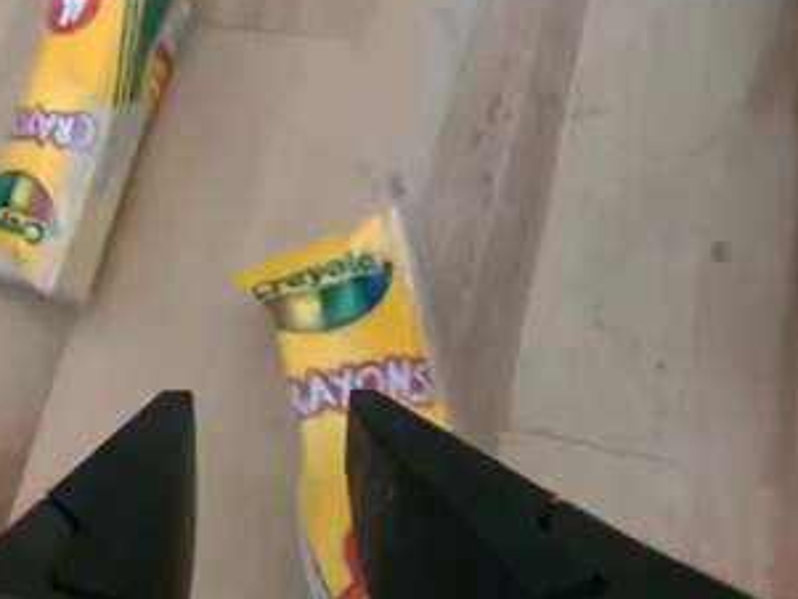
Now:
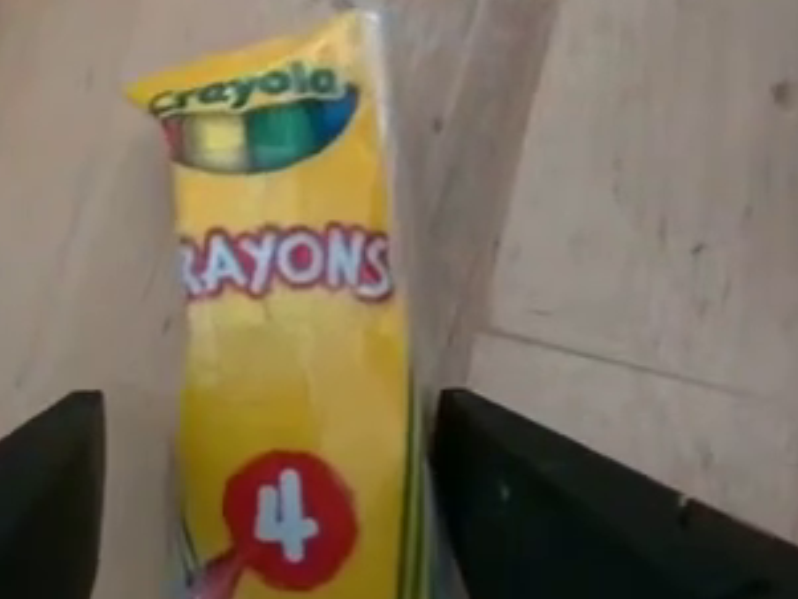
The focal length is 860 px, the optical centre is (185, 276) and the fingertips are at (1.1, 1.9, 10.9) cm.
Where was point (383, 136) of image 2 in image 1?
[412, 292]
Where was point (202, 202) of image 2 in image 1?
[300, 353]
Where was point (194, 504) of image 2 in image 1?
[322, 553]
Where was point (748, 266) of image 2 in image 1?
[698, 377]
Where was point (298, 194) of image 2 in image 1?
[362, 340]
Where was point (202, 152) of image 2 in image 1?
[295, 320]
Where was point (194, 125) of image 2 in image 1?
[287, 303]
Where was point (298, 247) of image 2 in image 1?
[368, 376]
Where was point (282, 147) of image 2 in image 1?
[346, 310]
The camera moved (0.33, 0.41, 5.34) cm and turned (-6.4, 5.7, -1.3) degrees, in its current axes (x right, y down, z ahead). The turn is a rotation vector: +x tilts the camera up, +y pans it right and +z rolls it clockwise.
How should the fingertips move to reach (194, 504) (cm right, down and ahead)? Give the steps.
In image 1: (322, 553)
Lens distortion: small
Without the rotation = (322, 553) rotated by (6.4, -5.7, 1.3) degrees = (228, 450)
Disparity in y = 450 - 504 = -54 px
Pixels from centre = 450 - 276 = 174 px
Depth = (focal length * move down - pixels from centre * move ahead) / disparity = (860 * 0.41 - 174 * 5.34) / (-54) = (352.6 - 929.16) / (-54) = -576.56 / (-54) = 10.7 cm
Right of the camera = (x - centre x) * depth / focal length = (194 - 185) * 10.7 / 860 = 0.1 cm
Down from the camera = (y - centre y) * depth / focal length = (504 - 276) * 10.7 / 860 = 2.8 cm
From the fingertips = (right, down, depth) - fingertips = (0.1, 2.8, 10.7) - (1.1, 1.9, 10.9) = (-1.0, 0.9, -0.2) cm
Would closing now pinch that exact spot? yes
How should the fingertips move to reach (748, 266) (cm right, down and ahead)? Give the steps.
In image 1: (698, 377)
Lens distortion: small
Without the rotation = (698, 377) rotated by (6.4, -5.7, 1.3) degrees = (584, 288)
Disparity in x = 584 - 748 = -164 px
Pixels from centre = 584 - 185 = 399 px
Depth = (focal length * move right - pixels from centre * move ahead) / disparity = (860 * 0.33 - 399 * 5.34) / (-164) = (283.8 - 2130.66) / (-164) = -1846.86 / (-164) = 11.3 cm
Right of the camera = (x - centre x) * depth / focal length = (748 - 185) * 11.3 / 860 = 7.4 cm
Down from the camera = (y - centre y) * depth / focal length = (266 - 276) * 11.3 / 860 = -0.1 cm
From the fingertips = (right, down, depth) - fingertips = (7.4, -0.1, 11.3) - (1.1, 1.9, 10.9) = (6.3, -2.0, 0.4) cm
Would closing now pinch that exact spot? no
